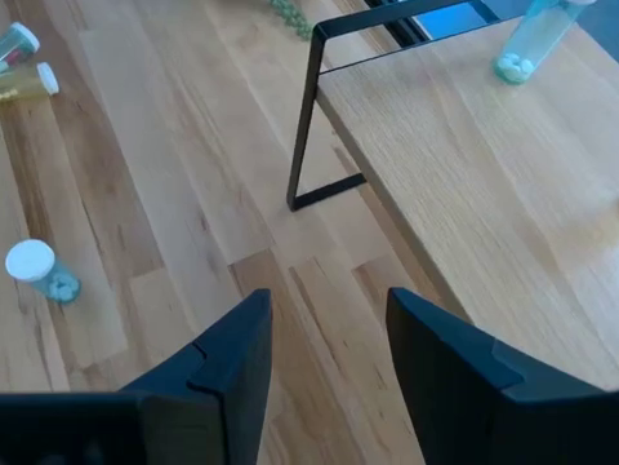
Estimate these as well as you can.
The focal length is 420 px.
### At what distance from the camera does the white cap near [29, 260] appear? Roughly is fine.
Around 26 cm.

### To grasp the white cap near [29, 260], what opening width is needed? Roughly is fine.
Around 3 cm.

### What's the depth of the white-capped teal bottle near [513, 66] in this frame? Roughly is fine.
Around 25 cm.

